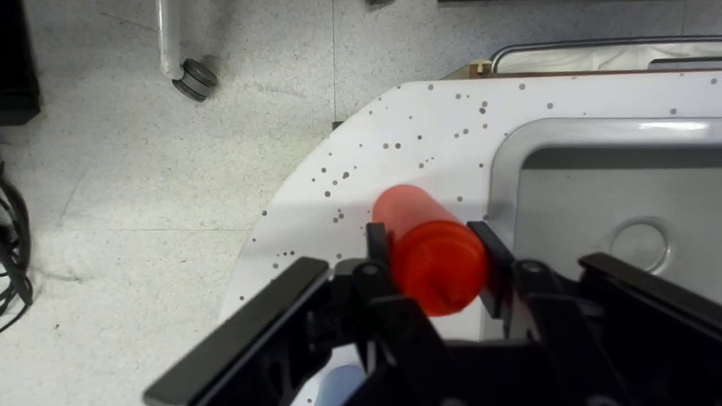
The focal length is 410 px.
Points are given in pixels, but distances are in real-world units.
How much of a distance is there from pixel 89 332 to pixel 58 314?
0.07 meters

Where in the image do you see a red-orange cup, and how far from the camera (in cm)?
(439, 264), 13.2 cm

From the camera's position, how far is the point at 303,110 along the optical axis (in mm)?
772

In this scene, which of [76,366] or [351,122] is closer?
[351,122]

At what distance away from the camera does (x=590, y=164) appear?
0.28 metres

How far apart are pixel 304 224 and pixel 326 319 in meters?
0.12

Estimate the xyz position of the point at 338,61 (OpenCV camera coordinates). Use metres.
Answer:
(-0.041, -0.259, 0.753)

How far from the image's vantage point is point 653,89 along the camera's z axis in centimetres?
20.8

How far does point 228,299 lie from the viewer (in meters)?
0.24

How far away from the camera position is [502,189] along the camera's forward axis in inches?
8.60

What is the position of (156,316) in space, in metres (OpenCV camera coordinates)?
(-0.425, 0.236, 0.862)

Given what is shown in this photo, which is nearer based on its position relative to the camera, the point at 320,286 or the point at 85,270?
the point at 320,286

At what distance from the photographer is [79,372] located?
89.8cm

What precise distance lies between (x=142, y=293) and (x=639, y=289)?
0.92 metres

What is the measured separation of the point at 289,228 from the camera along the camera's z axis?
0.757 feet

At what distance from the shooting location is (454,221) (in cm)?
14.2

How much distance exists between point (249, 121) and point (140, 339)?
1.703 feet

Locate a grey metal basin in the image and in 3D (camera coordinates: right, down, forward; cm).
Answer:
(503, 186), at (7.5, -0.9, 21.8)

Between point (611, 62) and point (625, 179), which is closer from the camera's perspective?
point (625, 179)
